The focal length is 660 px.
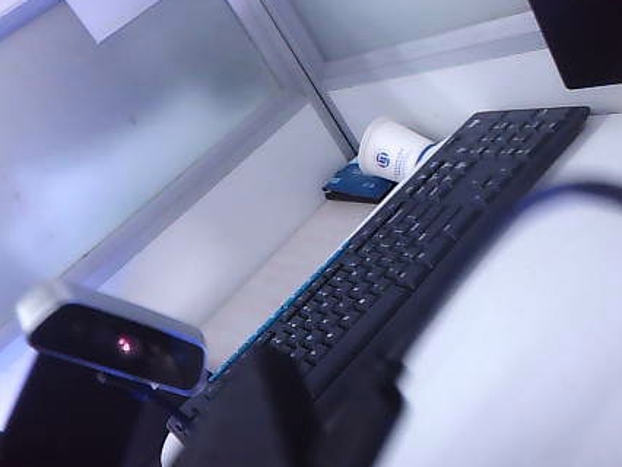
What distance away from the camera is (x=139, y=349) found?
267mm

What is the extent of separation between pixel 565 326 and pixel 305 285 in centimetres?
25.4

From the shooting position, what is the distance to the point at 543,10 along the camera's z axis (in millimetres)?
464

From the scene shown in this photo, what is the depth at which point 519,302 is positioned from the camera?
46.5 centimetres

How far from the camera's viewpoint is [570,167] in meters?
0.562

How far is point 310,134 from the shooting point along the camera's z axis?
91.0 cm

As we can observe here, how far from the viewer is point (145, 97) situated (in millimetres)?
806

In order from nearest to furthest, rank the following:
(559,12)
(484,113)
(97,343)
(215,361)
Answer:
(97,343), (559,12), (484,113), (215,361)

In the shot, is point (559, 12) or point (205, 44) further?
point (205, 44)

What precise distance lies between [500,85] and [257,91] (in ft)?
1.131

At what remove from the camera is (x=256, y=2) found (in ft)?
2.763

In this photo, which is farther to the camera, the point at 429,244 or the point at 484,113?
the point at 484,113

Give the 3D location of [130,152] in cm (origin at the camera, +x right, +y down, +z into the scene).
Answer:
(-21.6, -9.7, 80.5)

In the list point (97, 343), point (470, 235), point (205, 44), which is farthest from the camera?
point (205, 44)

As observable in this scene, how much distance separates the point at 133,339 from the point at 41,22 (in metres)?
0.583

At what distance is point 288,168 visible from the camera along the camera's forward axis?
0.895 m

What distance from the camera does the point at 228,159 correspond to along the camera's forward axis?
2.791ft

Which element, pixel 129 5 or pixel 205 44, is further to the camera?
pixel 205 44

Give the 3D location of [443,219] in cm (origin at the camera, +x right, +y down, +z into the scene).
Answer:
(11.4, -1.2, 56.9)

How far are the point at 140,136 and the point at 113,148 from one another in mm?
36

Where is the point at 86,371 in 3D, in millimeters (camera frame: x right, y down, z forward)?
(-88, 54, 264)

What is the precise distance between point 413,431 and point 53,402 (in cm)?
24.3

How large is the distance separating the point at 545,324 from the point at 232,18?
0.597 m
